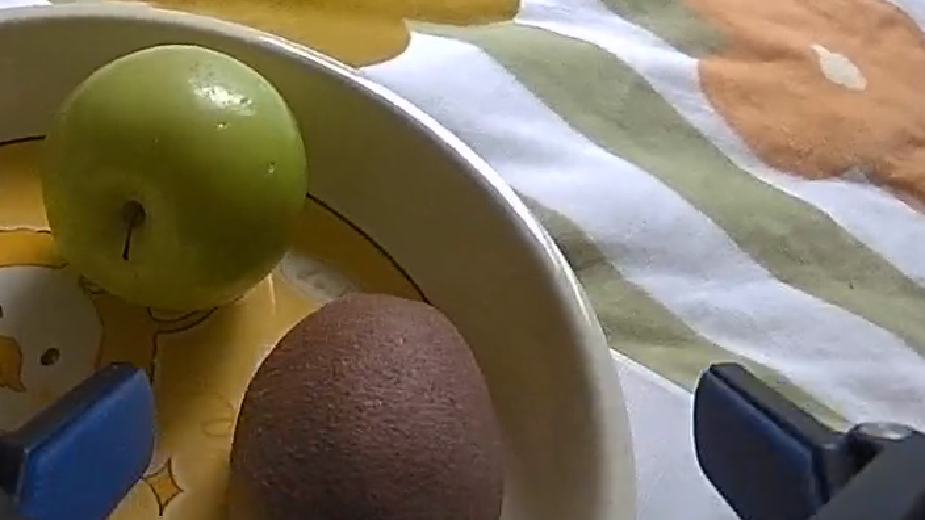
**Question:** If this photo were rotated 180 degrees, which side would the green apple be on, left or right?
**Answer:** right

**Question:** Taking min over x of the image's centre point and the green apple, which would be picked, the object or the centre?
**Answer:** the object

